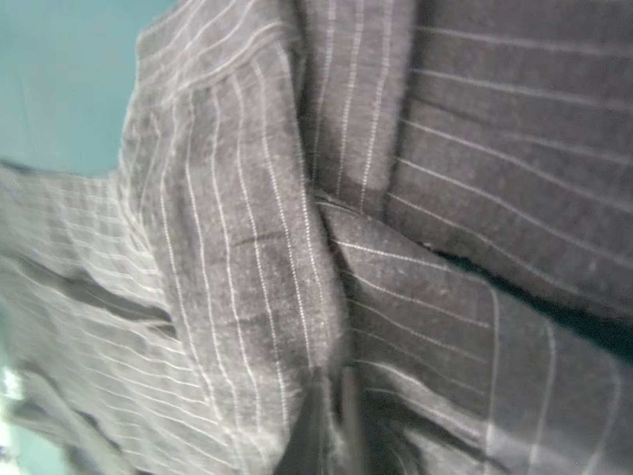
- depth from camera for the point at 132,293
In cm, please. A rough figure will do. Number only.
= 20
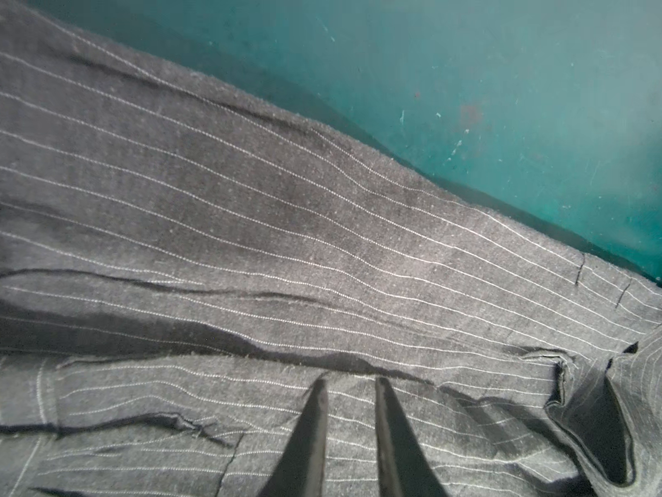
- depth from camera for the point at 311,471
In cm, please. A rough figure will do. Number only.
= 7
